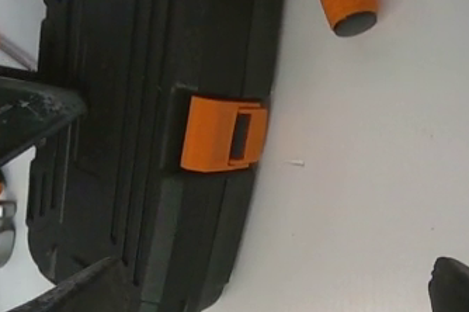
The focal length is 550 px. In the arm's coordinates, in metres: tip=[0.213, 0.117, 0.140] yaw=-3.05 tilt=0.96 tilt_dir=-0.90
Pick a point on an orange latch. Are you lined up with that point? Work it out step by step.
Orange latch: pixel (225, 131)
Where the gripper would land, going straight down: (454, 209)
Offset right in the image ≈ -0.104 m
Offset up in the image ≈ 0.035 m
Image right, in the arm's axes = (cos(yaw), sin(yaw)) = (cos(-3.05), sin(-3.05)) = (-0.996, -0.091)
Image up, in the arm's axes = (-sin(yaw), cos(yaw)) = (0.091, -0.996)
Move = offset right · image right + offset up · image up = -0.104 · (-0.996, -0.091) + 0.035 · (0.091, -0.996) = (0.107, -0.025) m
Goal = tip + move = (0.213, 0.117) + (0.107, -0.025) = (0.320, 0.092) m
Distance to move = √(0.107² + (-0.025)²) = 0.110 m
Lined up (within 0.02 m)? 0.110 ≥ 0.02, so no
